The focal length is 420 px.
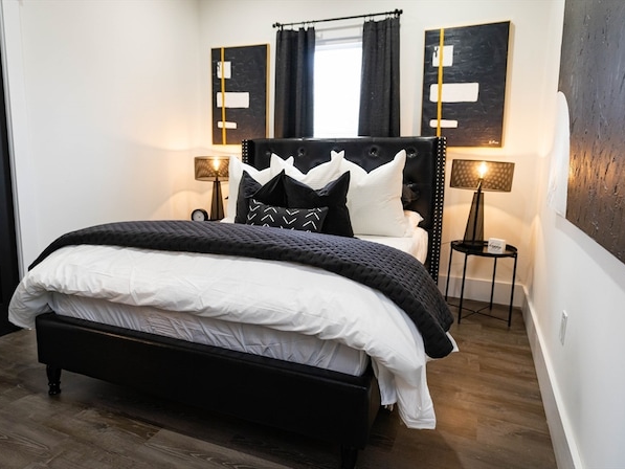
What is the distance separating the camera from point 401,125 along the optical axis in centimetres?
363

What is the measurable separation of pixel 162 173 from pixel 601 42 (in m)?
3.63

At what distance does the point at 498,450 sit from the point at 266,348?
106 centimetres

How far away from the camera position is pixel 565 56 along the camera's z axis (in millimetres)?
2164

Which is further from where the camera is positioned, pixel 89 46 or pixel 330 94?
pixel 330 94

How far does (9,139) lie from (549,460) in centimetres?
345

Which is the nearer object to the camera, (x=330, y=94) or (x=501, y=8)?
(x=501, y=8)

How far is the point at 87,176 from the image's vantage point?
3.30m

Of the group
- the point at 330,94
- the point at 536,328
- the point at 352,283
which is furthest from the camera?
the point at 330,94

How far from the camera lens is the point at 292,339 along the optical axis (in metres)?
1.58

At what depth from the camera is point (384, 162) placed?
3.40m

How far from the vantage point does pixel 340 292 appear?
1.51 m

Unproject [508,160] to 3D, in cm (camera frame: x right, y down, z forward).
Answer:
(160, -60, 337)

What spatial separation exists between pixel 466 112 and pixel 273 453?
9.55 ft

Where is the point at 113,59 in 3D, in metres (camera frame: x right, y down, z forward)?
(-1.62, -1.43, 3.44)

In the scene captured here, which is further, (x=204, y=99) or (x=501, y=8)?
(x=204, y=99)

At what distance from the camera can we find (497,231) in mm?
3492

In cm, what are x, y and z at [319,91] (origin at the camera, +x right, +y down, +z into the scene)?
(7, -133, 389)

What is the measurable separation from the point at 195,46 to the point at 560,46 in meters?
3.36

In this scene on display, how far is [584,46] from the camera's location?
67.6 inches

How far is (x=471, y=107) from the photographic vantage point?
11.1ft

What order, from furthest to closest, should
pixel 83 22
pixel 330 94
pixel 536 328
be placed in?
1. pixel 330 94
2. pixel 83 22
3. pixel 536 328

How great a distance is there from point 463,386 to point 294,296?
1266 millimetres
